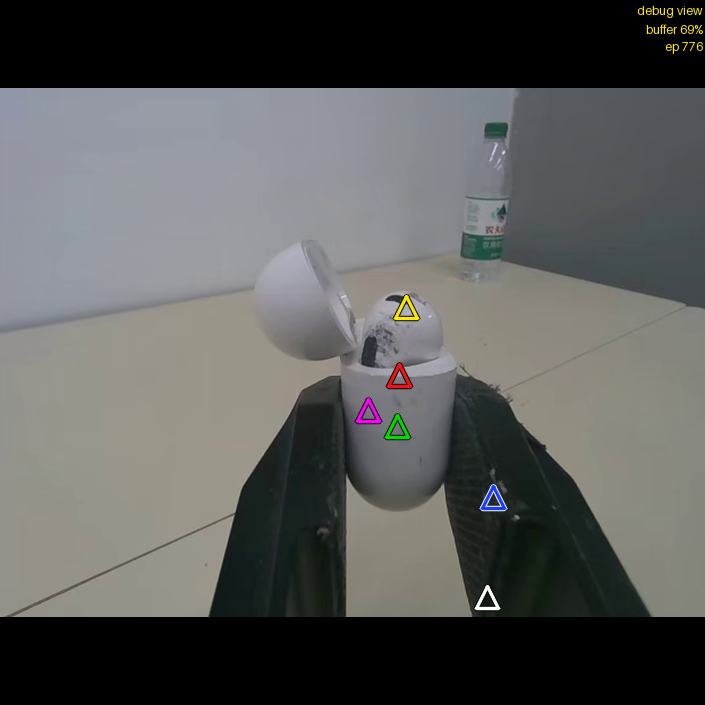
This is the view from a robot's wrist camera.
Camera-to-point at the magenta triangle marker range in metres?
0.075
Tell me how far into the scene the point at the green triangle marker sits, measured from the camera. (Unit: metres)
0.074
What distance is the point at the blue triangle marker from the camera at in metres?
0.062
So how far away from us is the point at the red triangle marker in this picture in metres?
0.072
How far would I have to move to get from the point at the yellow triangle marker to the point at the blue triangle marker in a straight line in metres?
0.033
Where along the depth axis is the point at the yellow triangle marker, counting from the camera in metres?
0.076
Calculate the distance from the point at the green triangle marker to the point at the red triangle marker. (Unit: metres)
0.009
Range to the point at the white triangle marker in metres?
0.066
